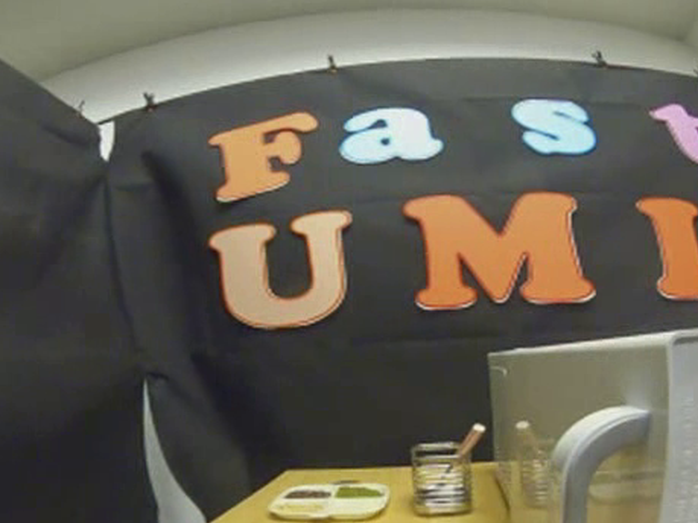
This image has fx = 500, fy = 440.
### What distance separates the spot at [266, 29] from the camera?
150.1 cm

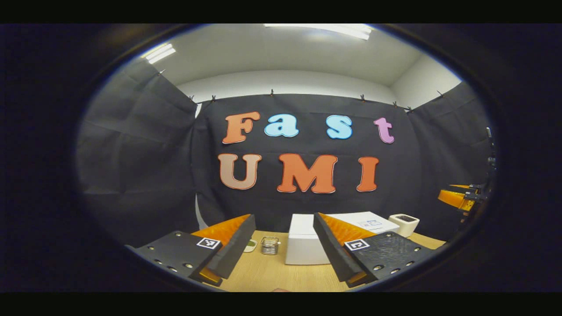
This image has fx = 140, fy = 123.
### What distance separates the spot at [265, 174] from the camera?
92.5 cm

